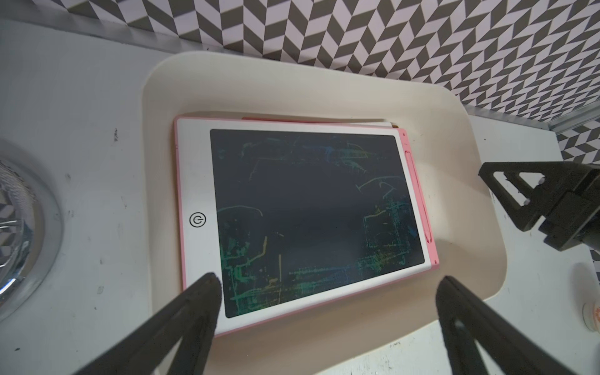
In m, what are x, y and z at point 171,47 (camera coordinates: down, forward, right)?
(-0.170, 0.263, -0.172)

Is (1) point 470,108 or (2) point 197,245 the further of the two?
(1) point 470,108

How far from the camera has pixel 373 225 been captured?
255mm

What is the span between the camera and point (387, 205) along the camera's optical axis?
272mm

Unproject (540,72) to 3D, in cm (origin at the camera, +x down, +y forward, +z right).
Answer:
(-22.0, 41.1, 45.6)

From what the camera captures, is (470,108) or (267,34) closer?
(267,34)

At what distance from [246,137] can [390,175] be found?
19.2 centimetres

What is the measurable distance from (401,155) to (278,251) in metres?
0.222

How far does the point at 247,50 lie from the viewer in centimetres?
28.7

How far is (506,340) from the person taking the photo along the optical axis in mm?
62

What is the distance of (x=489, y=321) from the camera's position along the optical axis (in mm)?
68

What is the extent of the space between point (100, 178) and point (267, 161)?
6.37 inches

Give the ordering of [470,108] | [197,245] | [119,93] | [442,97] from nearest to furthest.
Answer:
1. [197,245]
2. [119,93]
3. [442,97]
4. [470,108]

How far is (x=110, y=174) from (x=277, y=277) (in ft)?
0.629

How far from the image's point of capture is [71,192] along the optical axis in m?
0.194

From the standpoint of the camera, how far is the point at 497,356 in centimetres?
6.2

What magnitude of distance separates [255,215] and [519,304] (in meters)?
0.487

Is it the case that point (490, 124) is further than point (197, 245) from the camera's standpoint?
Yes

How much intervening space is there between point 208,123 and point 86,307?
0.183 meters

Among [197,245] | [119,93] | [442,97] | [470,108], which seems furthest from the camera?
[470,108]

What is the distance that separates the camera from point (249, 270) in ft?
0.635

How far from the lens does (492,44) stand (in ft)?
1.093

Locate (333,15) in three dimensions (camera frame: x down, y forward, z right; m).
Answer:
(-0.204, 0.259, 0.031)
